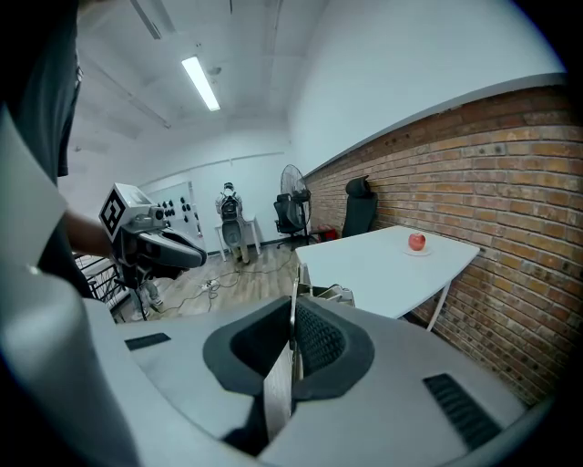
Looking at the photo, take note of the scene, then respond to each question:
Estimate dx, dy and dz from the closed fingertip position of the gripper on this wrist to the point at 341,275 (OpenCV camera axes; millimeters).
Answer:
(187, 110, 376)

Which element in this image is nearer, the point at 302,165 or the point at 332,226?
the point at 332,226

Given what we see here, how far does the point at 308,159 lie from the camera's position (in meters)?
2.169

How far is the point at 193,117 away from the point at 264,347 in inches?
177.68

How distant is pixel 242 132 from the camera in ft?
9.185

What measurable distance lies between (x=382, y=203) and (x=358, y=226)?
28.2 cm

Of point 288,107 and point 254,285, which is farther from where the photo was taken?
point 288,107

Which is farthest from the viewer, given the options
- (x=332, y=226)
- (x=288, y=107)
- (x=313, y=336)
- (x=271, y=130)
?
(x=271, y=130)

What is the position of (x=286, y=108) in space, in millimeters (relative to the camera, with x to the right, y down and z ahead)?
(-144, -2988, 2707)

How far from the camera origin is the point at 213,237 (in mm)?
3178

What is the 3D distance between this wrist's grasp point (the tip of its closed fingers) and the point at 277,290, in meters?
1.685

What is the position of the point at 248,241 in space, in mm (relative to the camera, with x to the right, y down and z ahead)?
(-1037, 240, 3148)

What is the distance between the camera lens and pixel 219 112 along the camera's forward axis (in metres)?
2.544

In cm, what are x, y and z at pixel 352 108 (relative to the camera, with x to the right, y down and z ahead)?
(49.8, -101.1, 85.9)

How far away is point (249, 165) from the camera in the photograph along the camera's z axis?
300.0 centimetres

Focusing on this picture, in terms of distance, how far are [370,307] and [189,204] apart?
3.994 metres

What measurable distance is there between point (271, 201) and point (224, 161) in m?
1.492

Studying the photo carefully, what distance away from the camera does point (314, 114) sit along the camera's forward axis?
152.1cm

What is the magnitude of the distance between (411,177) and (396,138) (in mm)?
297

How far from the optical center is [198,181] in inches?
113.16

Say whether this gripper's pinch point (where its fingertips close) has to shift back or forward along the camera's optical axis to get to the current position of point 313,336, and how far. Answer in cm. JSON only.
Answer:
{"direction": "back", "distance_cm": 3.8}

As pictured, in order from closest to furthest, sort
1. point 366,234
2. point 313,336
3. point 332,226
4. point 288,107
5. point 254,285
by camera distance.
1. point 313,336
2. point 366,234
3. point 254,285
4. point 332,226
5. point 288,107

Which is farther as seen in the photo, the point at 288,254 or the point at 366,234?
the point at 288,254

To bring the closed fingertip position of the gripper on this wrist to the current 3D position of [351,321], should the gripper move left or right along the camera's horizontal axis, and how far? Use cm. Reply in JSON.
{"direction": "right", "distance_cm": 3.6}

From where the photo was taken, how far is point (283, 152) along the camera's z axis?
305.7cm

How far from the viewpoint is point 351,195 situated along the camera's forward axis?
1275 mm

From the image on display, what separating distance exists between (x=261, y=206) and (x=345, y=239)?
8.805 ft
